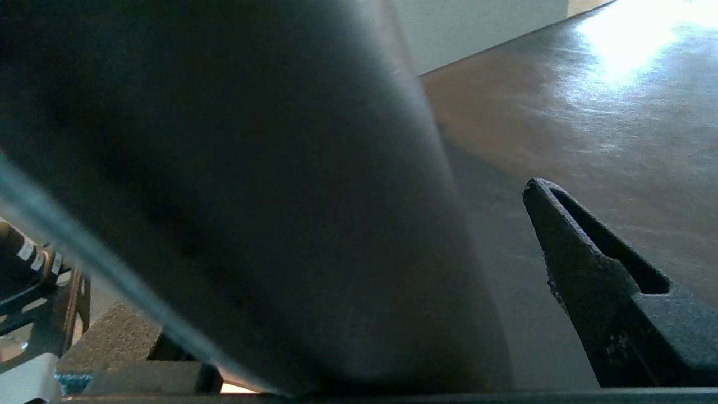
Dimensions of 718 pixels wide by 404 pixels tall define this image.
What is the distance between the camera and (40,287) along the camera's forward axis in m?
0.439

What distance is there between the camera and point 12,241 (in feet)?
1.382

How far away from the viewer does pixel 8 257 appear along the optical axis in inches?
16.52

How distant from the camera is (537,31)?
82.0 centimetres
